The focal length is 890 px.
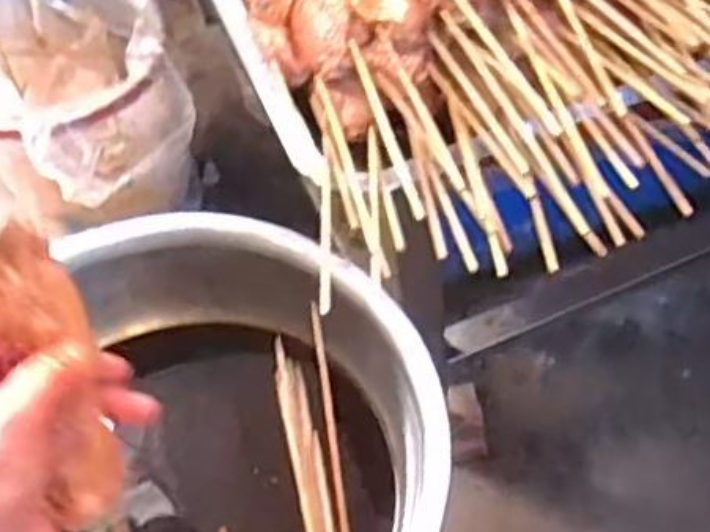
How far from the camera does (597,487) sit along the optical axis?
878 mm

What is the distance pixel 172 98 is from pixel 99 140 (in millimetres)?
83

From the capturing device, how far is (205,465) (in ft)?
2.14

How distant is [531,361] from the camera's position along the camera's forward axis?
986mm

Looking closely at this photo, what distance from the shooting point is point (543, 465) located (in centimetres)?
90.8

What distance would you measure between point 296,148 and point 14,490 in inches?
8.34

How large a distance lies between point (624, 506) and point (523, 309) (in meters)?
0.23

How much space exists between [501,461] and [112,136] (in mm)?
520

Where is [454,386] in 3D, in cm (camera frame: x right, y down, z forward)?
(11.1, 13.3, 97.7)

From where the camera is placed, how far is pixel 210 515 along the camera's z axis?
634mm

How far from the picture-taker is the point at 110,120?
0.95 m

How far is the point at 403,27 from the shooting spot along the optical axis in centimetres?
45.6

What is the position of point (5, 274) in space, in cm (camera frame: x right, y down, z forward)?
(-15.8, 0.5, 44.5)

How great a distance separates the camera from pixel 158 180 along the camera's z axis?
3.280 feet

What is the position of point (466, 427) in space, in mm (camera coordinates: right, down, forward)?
(121, 173, 946)

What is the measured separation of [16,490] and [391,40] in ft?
0.87

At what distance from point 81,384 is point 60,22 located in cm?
69.3

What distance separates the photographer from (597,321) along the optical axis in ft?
3.33
